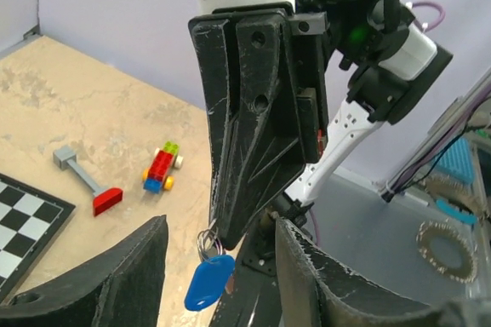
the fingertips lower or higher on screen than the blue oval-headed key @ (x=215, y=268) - higher
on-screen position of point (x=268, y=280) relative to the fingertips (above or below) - below
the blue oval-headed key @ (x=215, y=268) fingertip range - 6 cm
